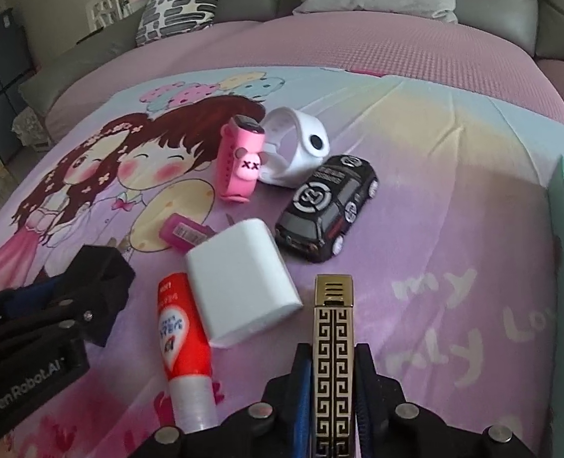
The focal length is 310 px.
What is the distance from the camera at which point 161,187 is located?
22.4 centimetres

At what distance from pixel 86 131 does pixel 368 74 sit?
0.39 meters

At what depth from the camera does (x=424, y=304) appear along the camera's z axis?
12.4 centimetres

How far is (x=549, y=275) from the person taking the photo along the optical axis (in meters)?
0.12

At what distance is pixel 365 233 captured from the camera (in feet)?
0.51

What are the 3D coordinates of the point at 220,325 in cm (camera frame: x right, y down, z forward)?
(-2.5, 3.7, 11.6)

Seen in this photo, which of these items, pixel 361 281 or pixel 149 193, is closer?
pixel 361 281

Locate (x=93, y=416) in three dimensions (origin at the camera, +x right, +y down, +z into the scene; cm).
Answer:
(-10.6, 9.2, 11.7)

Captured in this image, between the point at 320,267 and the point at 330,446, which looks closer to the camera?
the point at 330,446

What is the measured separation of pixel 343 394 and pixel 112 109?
48.9 centimetres

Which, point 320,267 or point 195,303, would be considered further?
point 320,267

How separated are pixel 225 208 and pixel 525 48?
2.970ft

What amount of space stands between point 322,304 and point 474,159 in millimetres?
153

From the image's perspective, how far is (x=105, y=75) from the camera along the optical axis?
30.75 inches

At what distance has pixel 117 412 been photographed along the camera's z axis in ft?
0.39

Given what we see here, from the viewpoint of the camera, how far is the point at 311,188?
0.15m

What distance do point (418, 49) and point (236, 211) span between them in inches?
15.58

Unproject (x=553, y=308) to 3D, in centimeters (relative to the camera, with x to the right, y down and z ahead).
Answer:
(13.4, 3.5, 10.3)

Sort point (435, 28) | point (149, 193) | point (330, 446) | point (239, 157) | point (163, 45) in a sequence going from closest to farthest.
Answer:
point (330, 446)
point (239, 157)
point (149, 193)
point (435, 28)
point (163, 45)

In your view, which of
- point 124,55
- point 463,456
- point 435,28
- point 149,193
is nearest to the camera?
point 463,456

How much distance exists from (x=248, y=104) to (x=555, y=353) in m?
0.30

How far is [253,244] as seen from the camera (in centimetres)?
12.5

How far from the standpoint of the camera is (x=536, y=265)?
12.0cm
